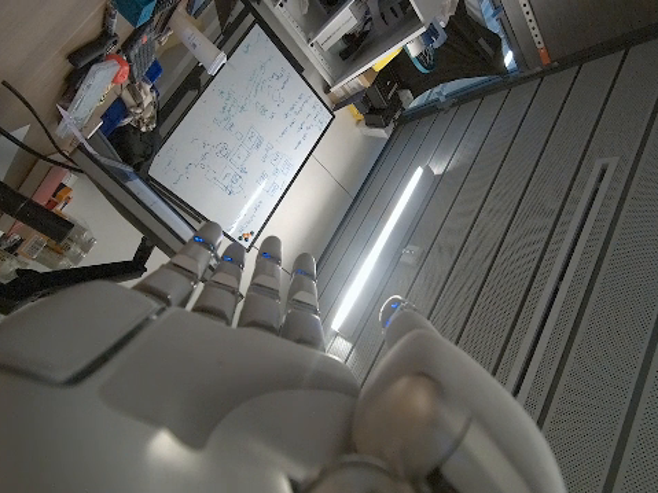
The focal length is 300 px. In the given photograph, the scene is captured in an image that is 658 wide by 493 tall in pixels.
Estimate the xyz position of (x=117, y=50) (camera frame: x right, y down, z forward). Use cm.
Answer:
(-51.8, -44.4, 74.1)

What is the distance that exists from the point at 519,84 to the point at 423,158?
672mm

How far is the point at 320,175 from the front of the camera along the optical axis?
2.48m

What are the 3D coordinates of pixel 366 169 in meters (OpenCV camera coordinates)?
(0.319, -0.613, 2.661)

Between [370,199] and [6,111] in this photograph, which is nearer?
[6,111]

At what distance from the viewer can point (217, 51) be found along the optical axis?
3.321ft

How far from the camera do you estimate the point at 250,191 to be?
2052 millimetres

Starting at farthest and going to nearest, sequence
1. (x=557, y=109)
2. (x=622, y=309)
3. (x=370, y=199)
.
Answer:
1. (x=370, y=199)
2. (x=557, y=109)
3. (x=622, y=309)

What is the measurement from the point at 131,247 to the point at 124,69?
1445 mm

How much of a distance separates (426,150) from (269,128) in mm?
1145

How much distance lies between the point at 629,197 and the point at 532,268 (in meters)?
0.41

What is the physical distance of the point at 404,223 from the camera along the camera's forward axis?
206.6 cm

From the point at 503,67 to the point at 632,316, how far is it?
1.55m

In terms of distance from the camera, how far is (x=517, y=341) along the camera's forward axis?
1.25m

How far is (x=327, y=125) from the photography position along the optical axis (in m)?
2.21

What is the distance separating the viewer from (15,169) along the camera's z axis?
2.357 feet

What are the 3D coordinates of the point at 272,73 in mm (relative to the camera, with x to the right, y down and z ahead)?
(-365, -1030, 1981)

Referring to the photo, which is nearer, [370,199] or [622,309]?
[622,309]

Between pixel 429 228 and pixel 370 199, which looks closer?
pixel 429 228

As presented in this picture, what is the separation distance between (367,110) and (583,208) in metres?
1.54

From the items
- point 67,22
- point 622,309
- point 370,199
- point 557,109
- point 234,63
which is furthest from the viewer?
point 370,199

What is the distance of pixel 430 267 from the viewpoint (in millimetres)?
1742

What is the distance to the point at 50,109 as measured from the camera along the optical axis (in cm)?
66.6
